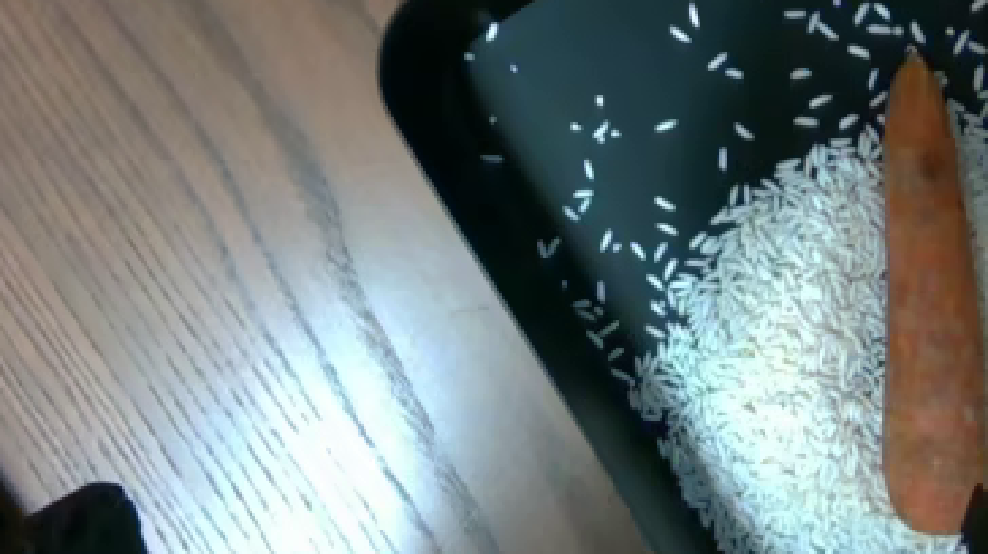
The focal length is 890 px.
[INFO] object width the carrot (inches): 0.9
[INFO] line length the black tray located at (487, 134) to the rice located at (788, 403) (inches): 4.7
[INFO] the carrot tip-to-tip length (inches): 4.8
